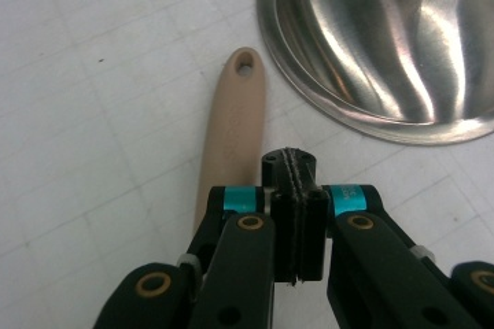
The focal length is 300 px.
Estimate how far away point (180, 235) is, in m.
0.120
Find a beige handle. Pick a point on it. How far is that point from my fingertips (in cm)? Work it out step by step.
Where the fingertips would meet: pixel (278, 181), depth ~ 11.2 cm
Beige handle: pixel (232, 151), depth ~ 11.1 cm
Ahead = object depth - fingertip depth = 11.1 - 11.2 = -0.1 cm
Right of the fingertips ~ -1.7 cm
Down from the fingertips ~ -1.1 cm
Total distance = sqrt(ahead**2 + right**2 + down**2) = sqrt((-0.1)**2 + (-1.7)**2 + (-1.1)**2) = 2.0 cm
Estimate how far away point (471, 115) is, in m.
0.127
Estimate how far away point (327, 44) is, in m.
0.138
